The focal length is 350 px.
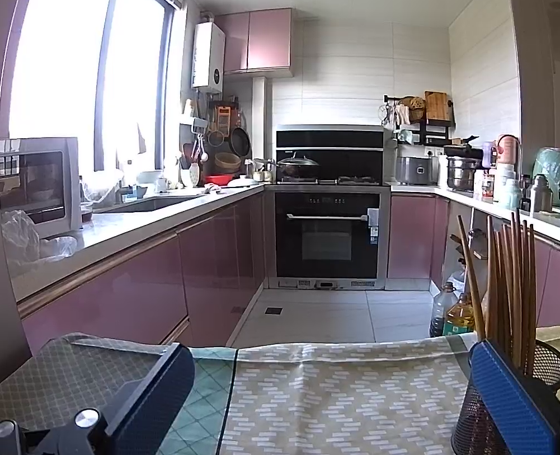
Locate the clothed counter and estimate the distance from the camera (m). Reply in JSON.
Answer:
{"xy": [330, 416], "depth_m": 0.304}

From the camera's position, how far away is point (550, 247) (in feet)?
2.82

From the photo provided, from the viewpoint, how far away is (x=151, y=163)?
229.7cm

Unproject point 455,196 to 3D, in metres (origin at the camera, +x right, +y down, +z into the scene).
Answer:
(1.019, -0.192, 1.824)

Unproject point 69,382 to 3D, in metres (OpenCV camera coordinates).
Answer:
(-0.265, 0.179, 0.331)

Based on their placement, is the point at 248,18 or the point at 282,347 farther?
the point at 248,18

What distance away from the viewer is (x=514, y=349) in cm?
22.9

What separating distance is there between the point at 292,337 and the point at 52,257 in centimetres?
154.0

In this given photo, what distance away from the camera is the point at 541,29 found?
1352 millimetres

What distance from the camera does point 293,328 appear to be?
6.577 ft

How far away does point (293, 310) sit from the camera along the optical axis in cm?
225.2

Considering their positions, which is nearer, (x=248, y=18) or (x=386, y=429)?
(x=386, y=429)

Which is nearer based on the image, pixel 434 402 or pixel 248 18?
pixel 434 402

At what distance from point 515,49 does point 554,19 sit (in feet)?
4.00

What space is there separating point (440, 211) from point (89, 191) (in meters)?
2.16

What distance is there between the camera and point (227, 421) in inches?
11.82

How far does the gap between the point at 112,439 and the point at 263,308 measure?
2.29 metres

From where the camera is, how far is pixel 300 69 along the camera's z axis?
2842mm
